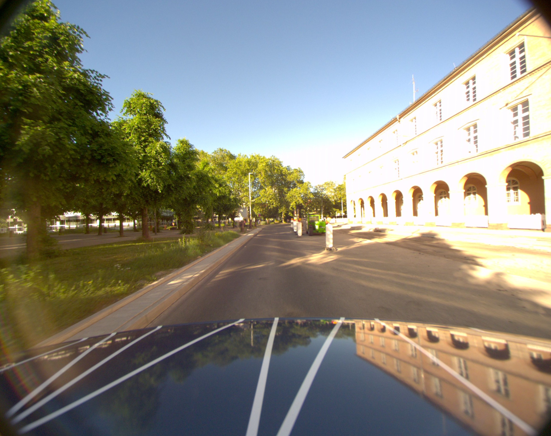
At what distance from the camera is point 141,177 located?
11.8m

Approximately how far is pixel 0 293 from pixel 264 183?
156ft

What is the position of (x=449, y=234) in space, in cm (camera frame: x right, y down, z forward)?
(1301, 127, 1445)

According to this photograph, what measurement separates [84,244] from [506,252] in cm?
2639

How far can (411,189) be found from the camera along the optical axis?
22.9 meters

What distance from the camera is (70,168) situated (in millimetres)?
7585

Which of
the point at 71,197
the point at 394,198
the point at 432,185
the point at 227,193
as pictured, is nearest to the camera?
the point at 71,197

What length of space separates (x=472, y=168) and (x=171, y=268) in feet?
73.3

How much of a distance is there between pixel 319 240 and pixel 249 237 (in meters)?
5.65

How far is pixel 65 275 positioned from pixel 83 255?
13.7 ft

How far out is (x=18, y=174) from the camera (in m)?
7.24

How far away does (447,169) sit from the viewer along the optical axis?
59.3 feet

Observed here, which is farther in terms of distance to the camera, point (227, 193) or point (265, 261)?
point (227, 193)

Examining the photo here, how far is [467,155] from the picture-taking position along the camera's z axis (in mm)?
16674

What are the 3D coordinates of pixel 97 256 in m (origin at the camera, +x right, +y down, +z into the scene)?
(-7.82, 1.70, 8.62)

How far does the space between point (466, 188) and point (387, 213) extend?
13189 mm

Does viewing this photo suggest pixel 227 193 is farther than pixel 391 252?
Yes

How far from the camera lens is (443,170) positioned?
60.7 ft

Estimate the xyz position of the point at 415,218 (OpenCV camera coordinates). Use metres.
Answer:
(16.98, 0.10, 23.41)

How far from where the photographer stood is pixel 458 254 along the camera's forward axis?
8545mm

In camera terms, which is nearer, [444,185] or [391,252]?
[391,252]

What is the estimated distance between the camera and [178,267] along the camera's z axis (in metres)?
6.11

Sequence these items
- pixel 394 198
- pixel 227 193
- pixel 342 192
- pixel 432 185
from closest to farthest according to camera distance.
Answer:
pixel 432 185, pixel 394 198, pixel 227 193, pixel 342 192
